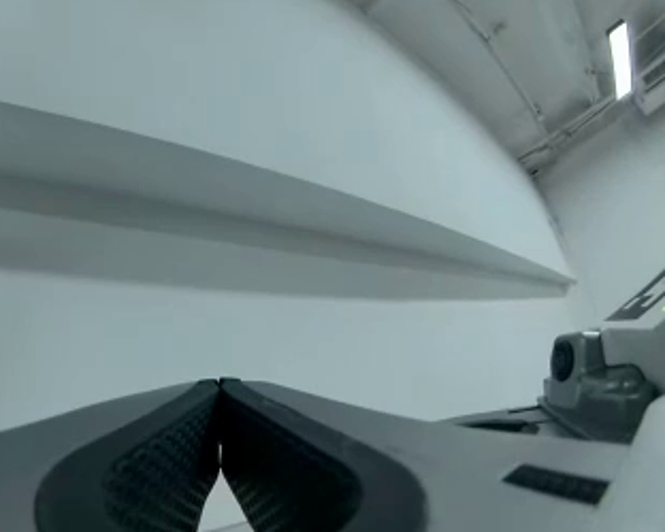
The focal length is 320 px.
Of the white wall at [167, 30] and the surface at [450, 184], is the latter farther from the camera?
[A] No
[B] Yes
B
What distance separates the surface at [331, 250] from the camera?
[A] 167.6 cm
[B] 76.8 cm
B
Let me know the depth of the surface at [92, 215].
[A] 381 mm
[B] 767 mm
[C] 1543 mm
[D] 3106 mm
A
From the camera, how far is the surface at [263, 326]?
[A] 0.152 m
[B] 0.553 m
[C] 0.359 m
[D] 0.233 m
B
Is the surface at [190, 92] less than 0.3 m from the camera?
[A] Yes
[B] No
B
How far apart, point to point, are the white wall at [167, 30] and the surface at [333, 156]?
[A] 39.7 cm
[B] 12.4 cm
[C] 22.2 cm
A
